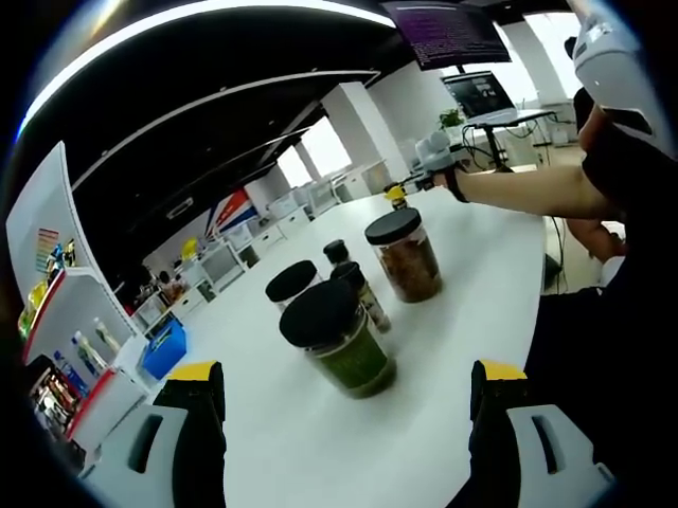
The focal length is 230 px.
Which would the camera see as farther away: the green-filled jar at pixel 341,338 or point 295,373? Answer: Point 295,373 is deeper.
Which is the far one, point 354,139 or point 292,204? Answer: That's point 354,139.
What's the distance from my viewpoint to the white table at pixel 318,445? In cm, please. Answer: 19 centimetres, roughly.
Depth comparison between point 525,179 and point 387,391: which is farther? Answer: Farther: point 525,179
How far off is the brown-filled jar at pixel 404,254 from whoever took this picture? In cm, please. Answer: Looks like 29 centimetres.
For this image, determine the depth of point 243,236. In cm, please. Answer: I'd estimate 230 centimetres.
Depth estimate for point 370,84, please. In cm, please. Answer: 423 centimetres or so.
